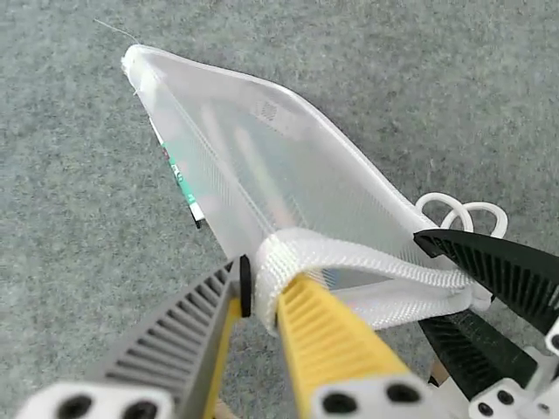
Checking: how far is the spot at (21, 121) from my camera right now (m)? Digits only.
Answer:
0.283
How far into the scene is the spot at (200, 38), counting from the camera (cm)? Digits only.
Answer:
31.3
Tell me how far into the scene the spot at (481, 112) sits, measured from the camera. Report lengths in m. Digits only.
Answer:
0.351
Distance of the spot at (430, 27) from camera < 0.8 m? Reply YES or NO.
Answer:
YES.
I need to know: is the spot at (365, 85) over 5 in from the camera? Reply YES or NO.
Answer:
YES.
